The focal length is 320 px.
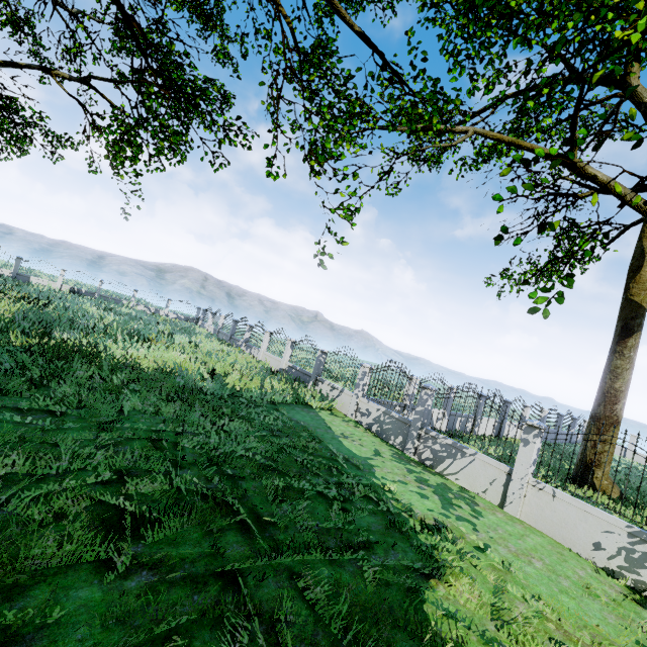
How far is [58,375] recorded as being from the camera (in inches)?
329

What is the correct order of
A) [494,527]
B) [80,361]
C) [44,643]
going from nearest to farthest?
[44,643], [494,527], [80,361]

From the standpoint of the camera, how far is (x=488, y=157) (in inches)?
744

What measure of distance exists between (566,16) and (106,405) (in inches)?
513

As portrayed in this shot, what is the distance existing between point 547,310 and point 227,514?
5493mm

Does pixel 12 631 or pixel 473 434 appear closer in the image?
pixel 12 631

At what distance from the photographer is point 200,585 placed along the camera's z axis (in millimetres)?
3371

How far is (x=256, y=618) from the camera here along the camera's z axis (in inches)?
120

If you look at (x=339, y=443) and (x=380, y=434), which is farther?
(x=380, y=434)

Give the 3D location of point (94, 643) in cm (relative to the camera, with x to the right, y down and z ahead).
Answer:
(-182, 254, 257)

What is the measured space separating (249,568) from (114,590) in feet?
4.49

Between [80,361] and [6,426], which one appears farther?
[80,361]

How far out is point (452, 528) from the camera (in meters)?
6.24

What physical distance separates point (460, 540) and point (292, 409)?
7.11 metres

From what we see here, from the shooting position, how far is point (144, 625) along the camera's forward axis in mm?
2816

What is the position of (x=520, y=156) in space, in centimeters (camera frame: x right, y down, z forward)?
(277, -236, 456)

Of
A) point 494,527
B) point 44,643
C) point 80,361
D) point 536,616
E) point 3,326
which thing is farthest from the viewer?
point 3,326

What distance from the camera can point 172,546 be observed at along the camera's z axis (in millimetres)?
3789

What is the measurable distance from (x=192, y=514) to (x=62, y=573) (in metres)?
1.40

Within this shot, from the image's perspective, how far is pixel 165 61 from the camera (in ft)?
37.4

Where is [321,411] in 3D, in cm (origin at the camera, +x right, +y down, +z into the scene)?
(-6, 351, 1283)

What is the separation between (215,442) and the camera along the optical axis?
23.1 ft

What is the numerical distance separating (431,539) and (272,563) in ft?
9.95
